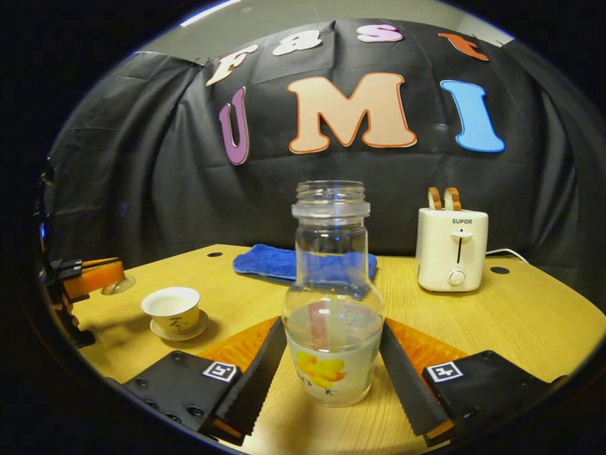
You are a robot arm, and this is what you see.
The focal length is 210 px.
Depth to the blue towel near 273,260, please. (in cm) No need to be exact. That's 47 cm.
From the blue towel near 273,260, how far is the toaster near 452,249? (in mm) About 377 mm apart.
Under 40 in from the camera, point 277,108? Yes.
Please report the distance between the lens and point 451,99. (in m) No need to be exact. Its depth is about 0.35 m.
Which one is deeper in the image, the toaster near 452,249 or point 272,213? Point 272,213 is more distant.
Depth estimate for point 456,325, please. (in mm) Approximately 183 mm.
